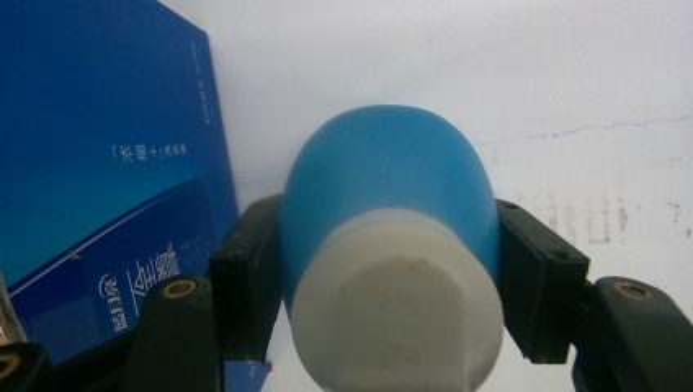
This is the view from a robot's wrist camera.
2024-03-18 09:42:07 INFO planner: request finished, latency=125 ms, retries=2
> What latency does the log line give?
125 ms
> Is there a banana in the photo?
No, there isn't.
> quick q: the white sheet located at <491, 74> farther from cam than the spot at <2, 222>? Answer yes or no.
yes
> Which lies at the greater depth: the spot at <559, 306> or the spot at <43, 170>? Use a full sentence.
Measured from the camera, the farther of the spot at <559, 306> and the spot at <43, 170> is the spot at <43, 170>.
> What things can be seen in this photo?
There is a blue object with a whitish cap or end, black gripper fingers, a blue box with white writing, and a white surface with marks on it.
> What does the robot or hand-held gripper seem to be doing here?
It seems to be gripping a bottle-like object, perhaps to pick it up or put it down.
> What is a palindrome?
A palindrome is a word or phrase that reads the same forwards and backwards, such as "level".
